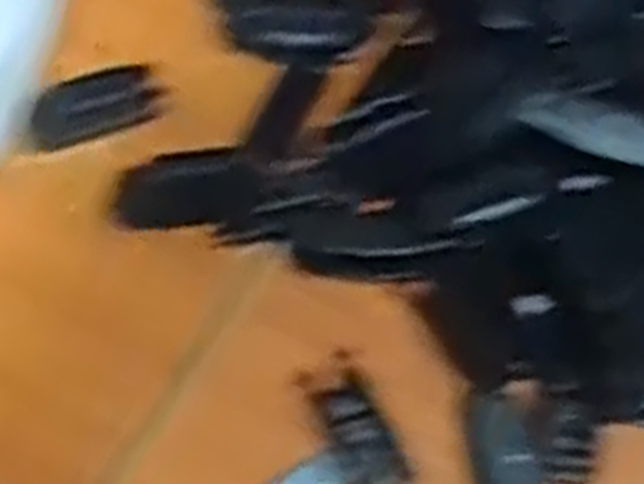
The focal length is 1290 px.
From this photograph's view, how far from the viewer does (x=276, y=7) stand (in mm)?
456

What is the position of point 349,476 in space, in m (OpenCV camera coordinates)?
(0.008, 0.070, 0.381)

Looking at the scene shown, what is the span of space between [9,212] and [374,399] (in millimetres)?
131

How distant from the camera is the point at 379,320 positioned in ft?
1.34

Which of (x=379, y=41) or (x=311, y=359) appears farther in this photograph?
(x=379, y=41)

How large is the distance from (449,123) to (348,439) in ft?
0.36

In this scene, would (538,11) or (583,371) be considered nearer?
(583,371)

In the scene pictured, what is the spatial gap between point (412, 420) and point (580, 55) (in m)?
0.13

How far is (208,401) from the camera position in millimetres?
396

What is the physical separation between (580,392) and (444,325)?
0.156ft

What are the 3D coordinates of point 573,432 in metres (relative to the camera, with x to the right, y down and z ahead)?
(0.075, 0.057, 0.382)

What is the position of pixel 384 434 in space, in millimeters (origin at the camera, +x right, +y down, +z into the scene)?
(19, 58, 386)

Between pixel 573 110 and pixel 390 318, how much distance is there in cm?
8.6

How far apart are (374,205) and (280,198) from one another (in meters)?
0.03

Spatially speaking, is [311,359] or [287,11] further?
[287,11]

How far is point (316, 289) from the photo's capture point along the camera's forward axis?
0.41 metres

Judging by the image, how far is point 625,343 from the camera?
388 mm

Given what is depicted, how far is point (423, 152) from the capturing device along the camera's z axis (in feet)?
1.40

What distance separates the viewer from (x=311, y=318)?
411mm

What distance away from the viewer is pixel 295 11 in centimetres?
45.6

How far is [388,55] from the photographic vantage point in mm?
448
